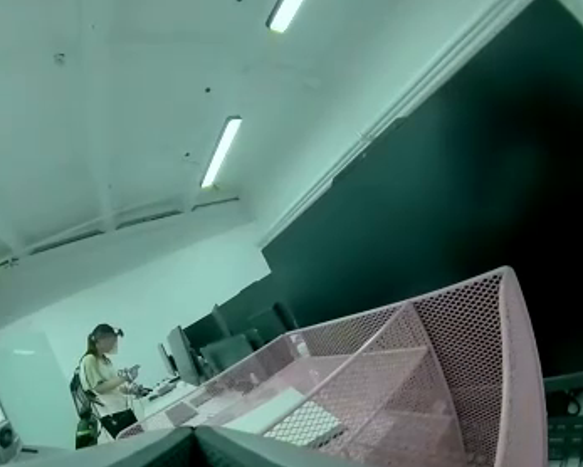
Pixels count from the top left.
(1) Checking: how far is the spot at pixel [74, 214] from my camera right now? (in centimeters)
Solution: 269.5
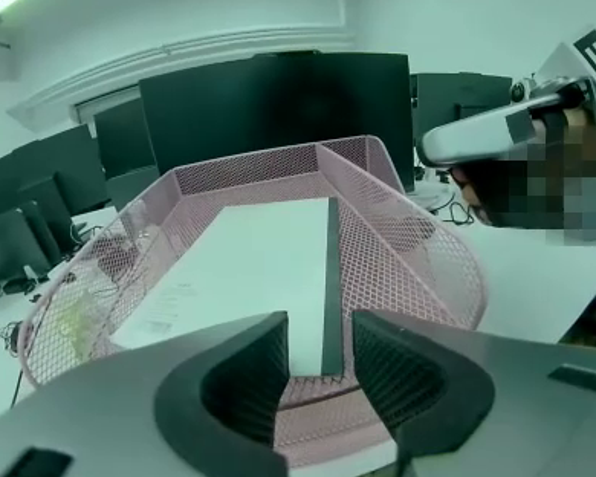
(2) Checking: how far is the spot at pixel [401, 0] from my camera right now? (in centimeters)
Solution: 156.9
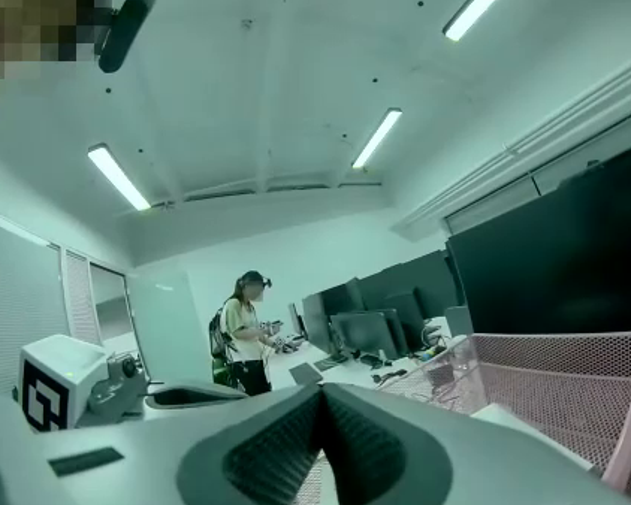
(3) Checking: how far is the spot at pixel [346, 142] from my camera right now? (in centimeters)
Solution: 340.4
